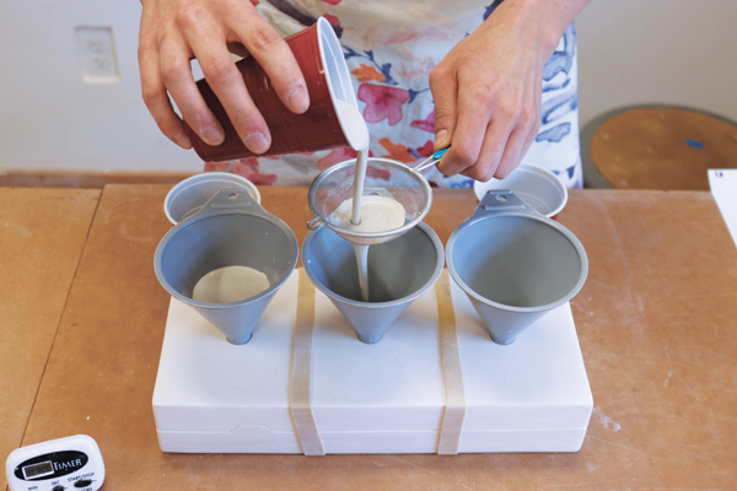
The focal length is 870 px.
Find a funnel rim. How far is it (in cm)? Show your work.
Location: (243, 301)
Endpoints: (154, 269), (299, 248)
Size in the image = √((299 - 154)² + (269 - 248)²) = 147 px
Real size ≈ 10.0 cm
Distance = focal length × real size / size in the image = 870 × 10.0 / 147 = 59.2 cm
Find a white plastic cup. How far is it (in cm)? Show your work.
Location: (531, 188)
Endpoints: (475, 182), (566, 195)
Size in the image = √((566 - 475)² + (195 - 182)²) = 92 px
Real size ≈ 7.6 cm
Distance = focal length × real size / size in the image = 870 × 7.6 / 92 = 71.9 cm
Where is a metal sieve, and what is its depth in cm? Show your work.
Location: (374, 185)
Endpoints: (307, 199), (431, 193)
Size in the image = √((431 - 307)² + (199 - 193)²) = 124 px
Real size ≈ 8.5 cm
Distance = focal length × real size / size in the image = 870 × 8.5 / 124 = 59.6 cm
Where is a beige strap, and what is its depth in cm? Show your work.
Location: (304, 371)
Endpoints: (301, 268), (306, 454)
Size in the image = √((306 - 301)² + (454 - 268)²) = 186 px
Real size ≈ 12.7 cm
Distance = focal length × real size / size in the image = 870 × 12.7 / 186 = 59.4 cm
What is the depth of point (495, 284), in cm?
64.5
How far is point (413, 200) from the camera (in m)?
0.592
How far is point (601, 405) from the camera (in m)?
0.624
